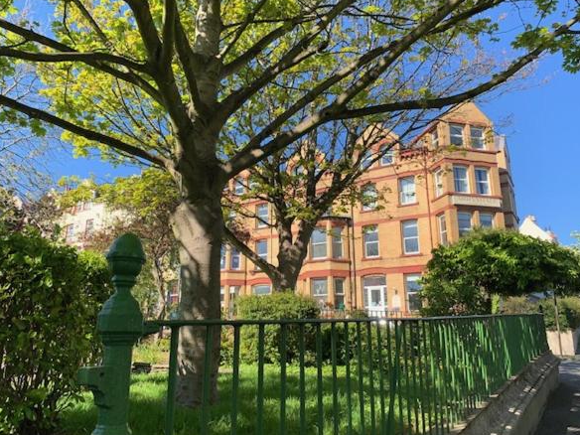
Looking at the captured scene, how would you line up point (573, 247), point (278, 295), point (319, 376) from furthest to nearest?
point (573, 247) > point (278, 295) > point (319, 376)

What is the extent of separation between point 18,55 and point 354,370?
5.45 metres

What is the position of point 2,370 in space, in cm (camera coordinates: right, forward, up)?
(-242, 374, -129)

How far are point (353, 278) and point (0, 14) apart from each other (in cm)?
2617

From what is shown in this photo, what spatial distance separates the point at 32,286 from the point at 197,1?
5142 millimetres

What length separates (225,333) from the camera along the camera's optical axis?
10.8 meters

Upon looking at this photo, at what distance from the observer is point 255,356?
10.4 m

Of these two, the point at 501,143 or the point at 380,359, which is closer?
the point at 380,359

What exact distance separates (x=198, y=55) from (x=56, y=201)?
9.57 metres

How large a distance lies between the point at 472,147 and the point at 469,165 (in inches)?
80.3

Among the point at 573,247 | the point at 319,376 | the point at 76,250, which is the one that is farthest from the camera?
the point at 573,247

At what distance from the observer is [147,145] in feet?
34.9

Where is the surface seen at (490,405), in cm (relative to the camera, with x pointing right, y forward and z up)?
(245, 551, -230)

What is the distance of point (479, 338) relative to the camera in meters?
5.93

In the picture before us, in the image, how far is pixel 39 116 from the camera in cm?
501

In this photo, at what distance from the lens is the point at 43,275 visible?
3901mm

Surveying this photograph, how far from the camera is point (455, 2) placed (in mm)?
5475

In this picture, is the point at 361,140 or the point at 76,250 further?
the point at 361,140

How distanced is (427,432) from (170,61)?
14.3ft

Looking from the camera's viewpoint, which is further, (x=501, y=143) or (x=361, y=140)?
(x=501, y=143)

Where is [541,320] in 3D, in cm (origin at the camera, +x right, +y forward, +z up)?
(683, 1227, -279)

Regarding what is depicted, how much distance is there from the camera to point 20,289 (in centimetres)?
380

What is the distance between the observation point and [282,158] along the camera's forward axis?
43.4 ft
